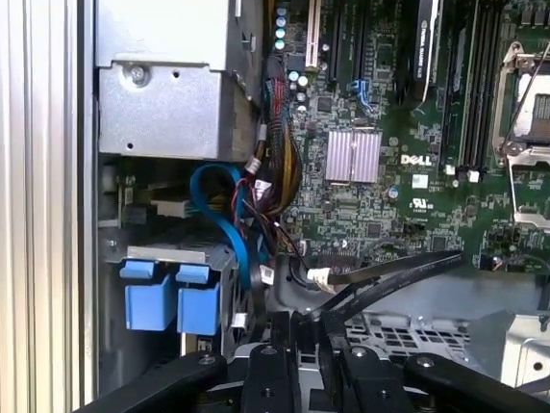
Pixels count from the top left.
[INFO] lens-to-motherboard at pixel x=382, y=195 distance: 33 cm.
